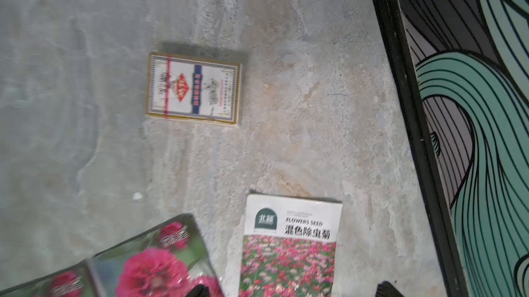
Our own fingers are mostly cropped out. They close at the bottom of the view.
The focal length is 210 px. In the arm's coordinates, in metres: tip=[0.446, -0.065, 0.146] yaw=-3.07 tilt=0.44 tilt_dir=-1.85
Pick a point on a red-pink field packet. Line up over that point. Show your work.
Red-pink field packet: at (287, 273)
Spot straight below the gripper: (266, 212)
Gap right in the picture ≈ 0.025 m
Gap up in the picture ≈ -0.070 m
Picture right, in the arm's axes = (cos(yaw), sin(yaw)) = (cos(-3.07), sin(-3.07)) = (-0.997, -0.072)
Picture up, in the arm's axes = (-sin(yaw), cos(yaw)) = (0.072, -0.997)
Move = gap right × picture right + gap up × picture up = 0.025 × (-0.997, -0.072) + (-0.070) × (0.072, -0.997) = (-0.030, 0.068) m
Goal = tip + move = (0.446, -0.065) + (-0.030, 0.068) = (0.416, 0.003) m
Length of the move = √((-0.030)² + 0.068²) = 0.074 m
Lined up before moving (within 0.02 m)? 0.074 ≥ 0.02, so no
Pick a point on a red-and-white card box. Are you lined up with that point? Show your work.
Red-and-white card box: at (194, 88)
Spot straight below the gripper: (266, 212)
Gap right in the picture ≈ -0.074 m
Gap up in the picture ≈ 0.126 m
Picture right, in the arm's axes = (cos(yaw), sin(yaw)) = (cos(-3.07), sin(-3.07)) = (-0.997, -0.072)
Picture up, in the arm's axes = (-sin(yaw), cos(yaw)) = (0.072, -0.997)
Move = gap right × picture right + gap up × picture up = -0.074 × (-0.997, -0.072) + 0.126 × (0.072, -0.997) = (0.083, -0.120) m
Goal = tip + move = (0.446, -0.065) + (0.083, -0.120) = (0.529, -0.185) m
Length of the move = √(0.083² + (-0.120)²) = 0.146 m
Lined up (within 0.02 m)? 0.146 ≥ 0.02, so no
